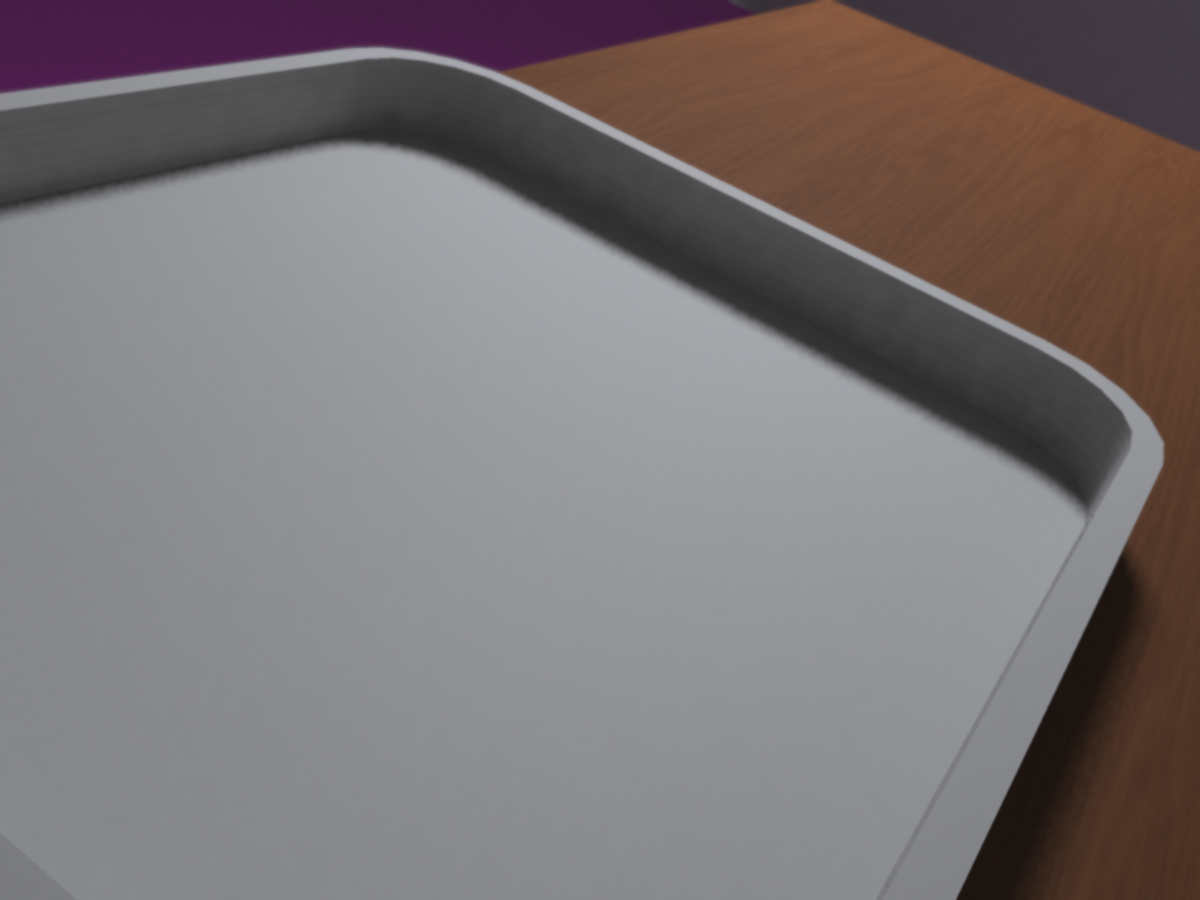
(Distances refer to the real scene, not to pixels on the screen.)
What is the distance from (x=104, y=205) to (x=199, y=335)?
0.055 metres

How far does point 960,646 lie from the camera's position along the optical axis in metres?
0.232

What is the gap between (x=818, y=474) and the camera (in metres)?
0.269

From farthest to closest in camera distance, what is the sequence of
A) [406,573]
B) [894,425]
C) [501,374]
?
[894,425]
[501,374]
[406,573]

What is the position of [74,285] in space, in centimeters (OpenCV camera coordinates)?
(-10.3, -3.2, 24.9)

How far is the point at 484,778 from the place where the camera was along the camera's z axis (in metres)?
0.175

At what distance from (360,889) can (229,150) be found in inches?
8.52

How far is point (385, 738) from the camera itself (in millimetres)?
176

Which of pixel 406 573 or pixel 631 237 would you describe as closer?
pixel 406 573

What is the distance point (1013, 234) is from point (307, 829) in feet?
1.217

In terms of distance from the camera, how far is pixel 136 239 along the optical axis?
0.270 meters

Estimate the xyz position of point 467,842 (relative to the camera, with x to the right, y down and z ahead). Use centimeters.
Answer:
(-1.7, 5.1, 16.5)

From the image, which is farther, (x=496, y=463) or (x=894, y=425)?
(x=894, y=425)

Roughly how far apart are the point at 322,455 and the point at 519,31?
3737mm

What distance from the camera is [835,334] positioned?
0.331m

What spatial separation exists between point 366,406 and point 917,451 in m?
0.127

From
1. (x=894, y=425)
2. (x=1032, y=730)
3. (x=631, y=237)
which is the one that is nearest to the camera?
(x=1032, y=730)

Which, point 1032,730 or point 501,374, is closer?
point 1032,730

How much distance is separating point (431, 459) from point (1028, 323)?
22.6 cm

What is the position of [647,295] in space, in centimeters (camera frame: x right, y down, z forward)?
(1.2, -3.9, 31.9)

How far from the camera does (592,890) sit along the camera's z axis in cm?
16.4

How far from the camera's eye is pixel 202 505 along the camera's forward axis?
20.5 centimetres

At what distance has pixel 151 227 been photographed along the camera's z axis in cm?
27.7
